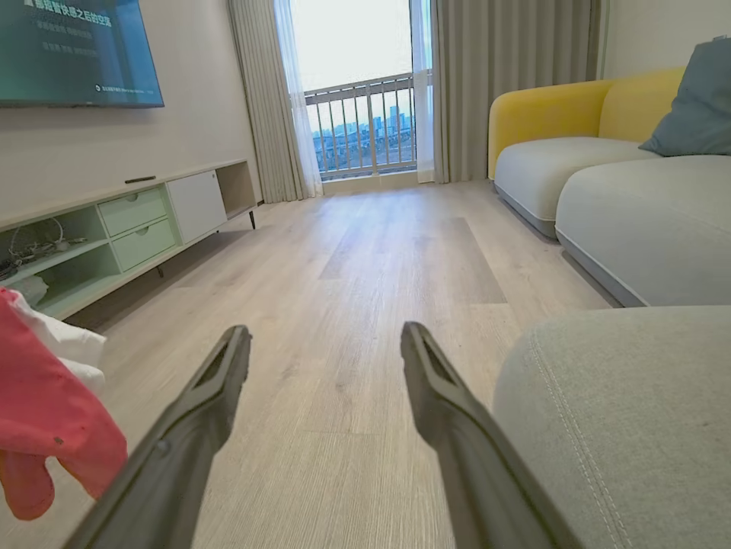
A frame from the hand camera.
the low TV cabinet located at (x=87, y=235) camera distance (metres) = 1.36
the low TV cabinet located at (x=87, y=235)–the surface at (x=381, y=153) distance (metres) = 2.97
the surface at (x=477, y=326) camera distance (metres) = 1.17
point-to-point distance the surface at (x=641, y=261)–the surface at (x=665, y=92) (metres) = 1.31
more distant: the surface at (x=665, y=92) or the surface at (x=589, y=169) = surface at (x=665, y=92)
measured depth of the surface at (x=191, y=223) (metres) = 1.88
the surface at (x=381, y=153) range from camera (metres) = 3.83
